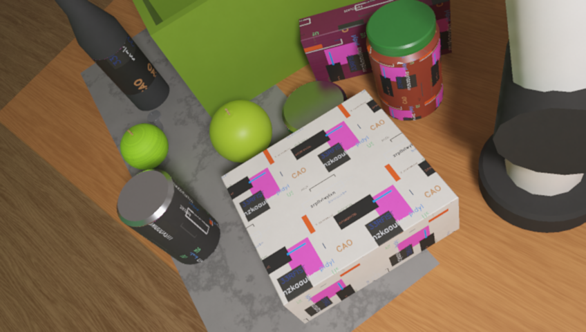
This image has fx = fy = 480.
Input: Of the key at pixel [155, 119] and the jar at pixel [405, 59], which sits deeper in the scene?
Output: key
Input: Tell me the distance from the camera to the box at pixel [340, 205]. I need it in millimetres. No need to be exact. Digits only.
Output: 472
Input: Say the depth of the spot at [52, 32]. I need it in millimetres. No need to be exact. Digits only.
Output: 2317
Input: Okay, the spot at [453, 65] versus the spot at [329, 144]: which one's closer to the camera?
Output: spot at [329, 144]
